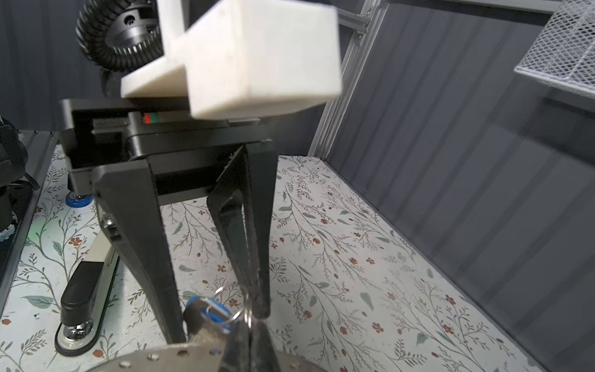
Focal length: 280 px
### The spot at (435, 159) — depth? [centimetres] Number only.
67.5

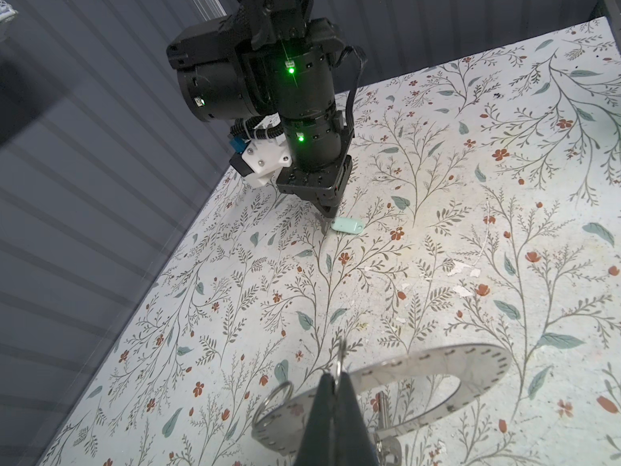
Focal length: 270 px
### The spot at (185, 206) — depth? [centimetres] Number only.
64.3

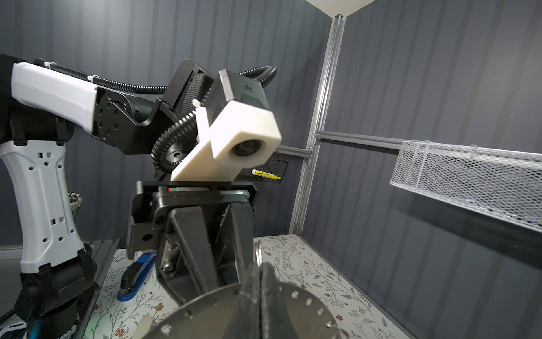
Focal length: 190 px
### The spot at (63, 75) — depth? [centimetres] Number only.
25.5

